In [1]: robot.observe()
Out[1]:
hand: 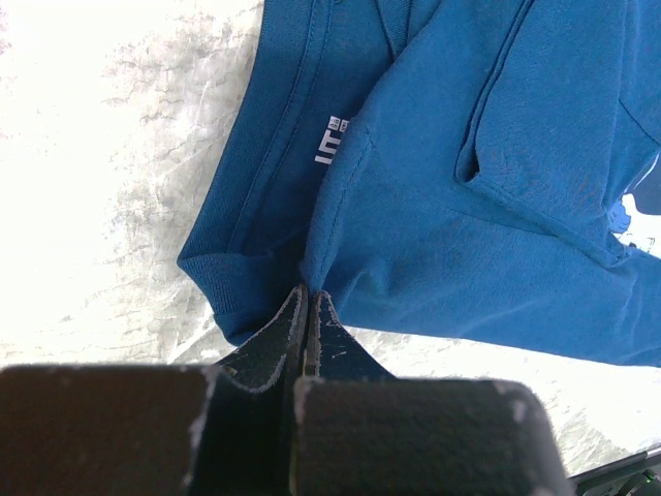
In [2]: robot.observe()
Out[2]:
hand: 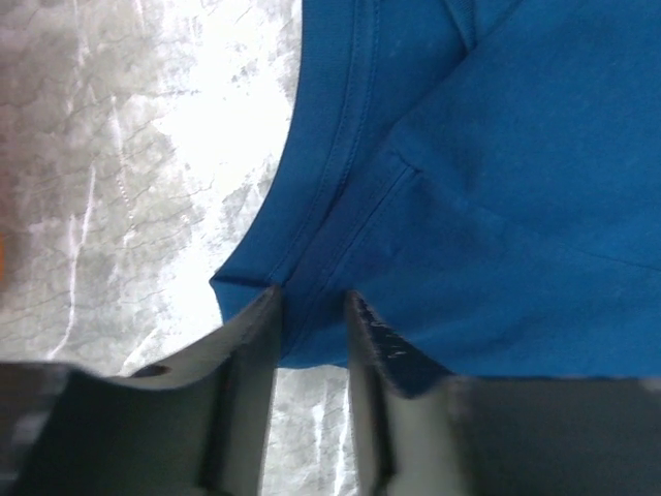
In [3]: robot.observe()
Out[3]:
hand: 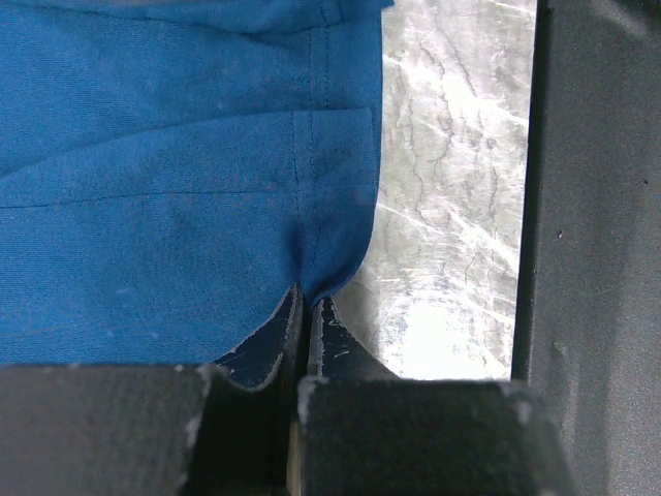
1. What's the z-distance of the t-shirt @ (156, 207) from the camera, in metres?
0.148
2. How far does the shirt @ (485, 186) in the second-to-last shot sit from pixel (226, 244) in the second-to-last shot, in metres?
0.104
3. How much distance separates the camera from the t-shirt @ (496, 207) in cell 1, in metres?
0.216
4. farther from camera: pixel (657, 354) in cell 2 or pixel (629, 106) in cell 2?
pixel (657, 354) in cell 2
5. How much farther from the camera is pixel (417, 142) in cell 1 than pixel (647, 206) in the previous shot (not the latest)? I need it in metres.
0.038
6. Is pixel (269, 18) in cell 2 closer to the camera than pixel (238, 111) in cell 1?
yes
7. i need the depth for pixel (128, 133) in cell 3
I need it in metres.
0.150
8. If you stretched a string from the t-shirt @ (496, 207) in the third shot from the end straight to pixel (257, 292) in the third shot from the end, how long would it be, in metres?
0.134
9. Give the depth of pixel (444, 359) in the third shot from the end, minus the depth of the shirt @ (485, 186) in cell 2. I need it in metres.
0.122
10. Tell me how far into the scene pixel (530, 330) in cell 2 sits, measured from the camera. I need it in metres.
0.169
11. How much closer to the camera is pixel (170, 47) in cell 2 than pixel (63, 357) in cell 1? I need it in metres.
0.034
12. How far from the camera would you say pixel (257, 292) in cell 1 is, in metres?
0.174
